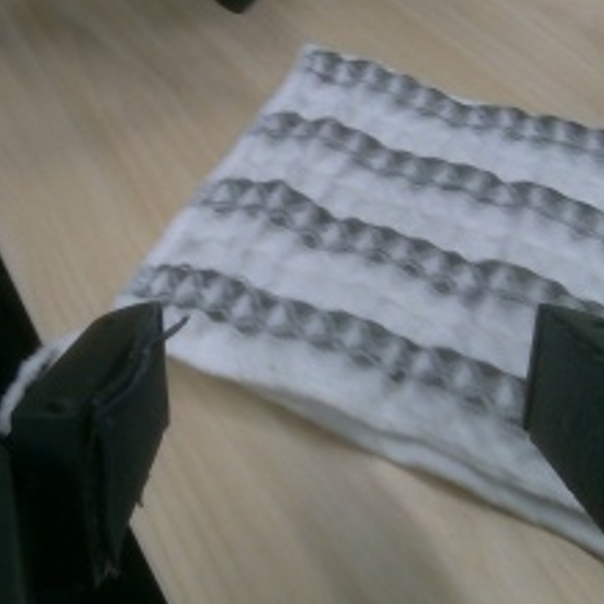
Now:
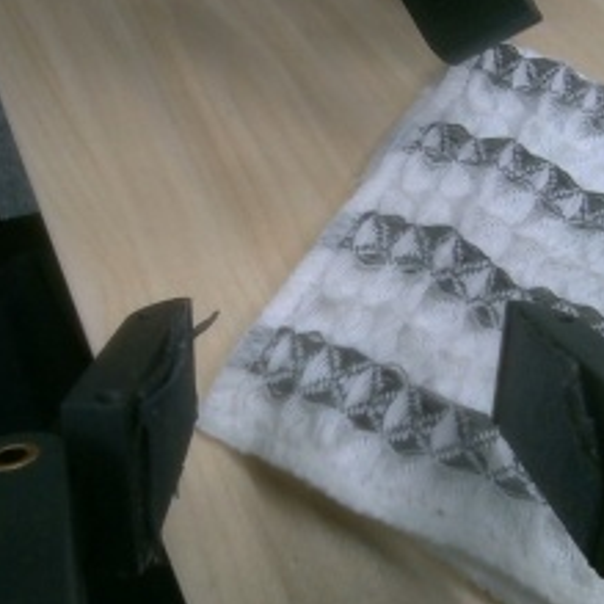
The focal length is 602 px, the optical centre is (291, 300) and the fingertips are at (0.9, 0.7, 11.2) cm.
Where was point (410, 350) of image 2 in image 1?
[252, 267]
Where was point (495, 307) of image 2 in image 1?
[321, 236]
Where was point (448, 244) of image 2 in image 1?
[278, 191]
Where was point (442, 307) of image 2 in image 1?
[275, 236]
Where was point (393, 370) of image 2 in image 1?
[239, 281]
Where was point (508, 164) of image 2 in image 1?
[328, 134]
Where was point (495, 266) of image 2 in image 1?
[316, 205]
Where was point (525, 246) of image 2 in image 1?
[342, 191]
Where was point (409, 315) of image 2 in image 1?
[249, 243]
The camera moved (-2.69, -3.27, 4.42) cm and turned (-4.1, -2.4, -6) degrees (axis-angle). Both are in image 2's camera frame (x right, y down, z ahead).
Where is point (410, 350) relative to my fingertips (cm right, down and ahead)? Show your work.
Match in image 1: (252, 267)
Lens distortion: small
Without the rotation = (252, 267) rotated by (4.1, 2.4, 6) degrees = (283, 221)
Shift in y = 221 − 350 = -129 px
Pixels from centre = 221 − 300 = -79 px
Depth = (focal length × move down − pixels from centre × move ahead) ÷ shift = (602 × (-3.27) − (-79) × 4.42) ÷ (-129) = (-1968.54 − (-349.18)) ÷ (-129) = -1619.36 ÷ (-129) = 12.6 cm
Right of the camera = (x − centre x) × depth ÷ focal length = (410 − 291) × 12.6 ÷ 602 = 2.5 cm
Down from the camera = (y − centre y) × depth ÷ focal length = (350 − 300) × 12.6 ÷ 602 = 1.0 cm
Offset = (right, down, depth) − fingertips = (2.5, 1.0, 12.6) − (0.9, 0.7, 11.2) = (1.6, 0.3, 1.4) cm
Would the fingertips close on that exact spot? maybe
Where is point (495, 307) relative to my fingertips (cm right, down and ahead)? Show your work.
Match in image 1: (321, 236)
Lens distortion: small
Without the rotation = (321, 236) rotated by (4.1, 2.4, 6) degrees = (356, 197)
Shift in x = 356 − 495 = -139 px
Pixels from centre = 356 − 291 = 65 px
Depth = (focal length × move right − pixels from centre × move ahead) ÷ shift = (602 × (-2.69) − 65 × 4.42) ÷ (-139) = (-1619.38 − 287.3) ÷ (-139) = -1906.68 ÷ (-139) = 13.7 cm
Right of the camera = (x − centre x) × depth ÷ focal length = (495 − 291) × 13.7 ÷ 602 = 4.6 cm
Down from the camera = (y − centre y) × depth ÷ focal length = (307 − 300) × 13.7 ÷ 602 = 0.2 cm
Offset = (right, down, depth) − fingertips = (4.6, 0.2, 13.7) − (0.9, 0.7, 11.2) = (3.7, -0.5, 2.5) cm
Would the fingertips close on that exact spot? no
